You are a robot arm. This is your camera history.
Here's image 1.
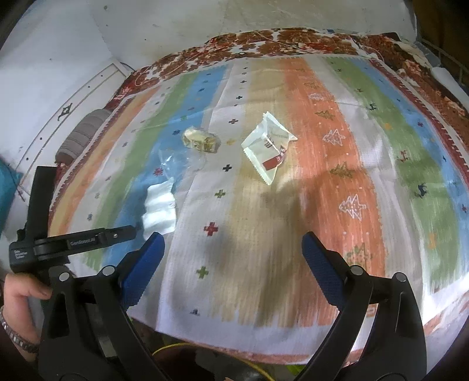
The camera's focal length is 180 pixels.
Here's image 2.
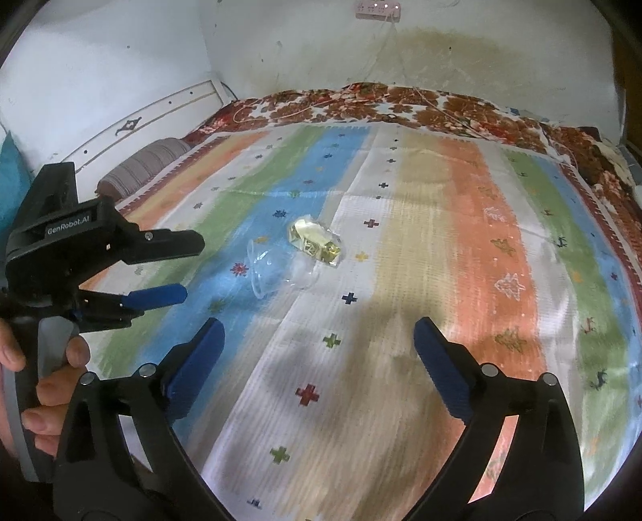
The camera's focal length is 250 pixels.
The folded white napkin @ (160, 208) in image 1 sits 271 millimeters from the camera.
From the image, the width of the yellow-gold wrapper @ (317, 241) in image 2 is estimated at 40 millimeters.
